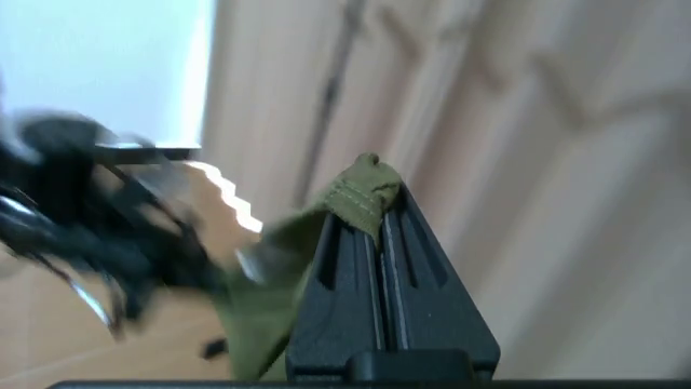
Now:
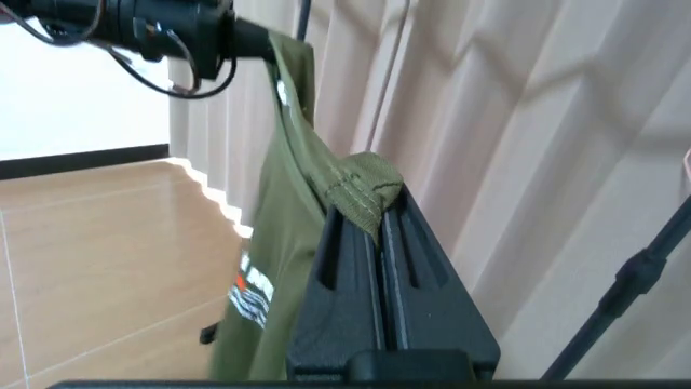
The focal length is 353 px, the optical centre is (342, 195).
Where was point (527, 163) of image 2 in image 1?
[581, 201]
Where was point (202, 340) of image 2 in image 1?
[203, 356]
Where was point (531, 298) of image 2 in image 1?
[574, 354]
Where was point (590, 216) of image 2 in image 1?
[655, 268]
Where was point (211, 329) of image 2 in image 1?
[215, 345]
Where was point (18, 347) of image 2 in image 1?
[18, 339]
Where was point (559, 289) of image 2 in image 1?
[610, 347]
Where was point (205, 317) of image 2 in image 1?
[210, 330]
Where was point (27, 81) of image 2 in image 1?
[69, 75]
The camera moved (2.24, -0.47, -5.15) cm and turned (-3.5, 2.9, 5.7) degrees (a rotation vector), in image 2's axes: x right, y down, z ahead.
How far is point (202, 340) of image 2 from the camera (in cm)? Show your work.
Match in image 1: (203, 356)
Lens distortion: small
With the camera's turn undone = (203, 356) rotated by (3.5, -2.9, -5.7) degrees = (202, 347)
Disparity in y = 347 - 340 = 7 px, too small to triangulate
Depth by eye ≈ 102.7 cm
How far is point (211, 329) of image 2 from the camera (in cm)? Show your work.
Match in image 1: (215, 345)
Lens distortion: small
With the camera's turn undone = (215, 345) rotated by (3.5, -2.9, -5.7) degrees = (212, 335)
Disparity in y = 335 - 329 = 6 px, too small to triangulate
Depth by eye ≈ 105.3 cm
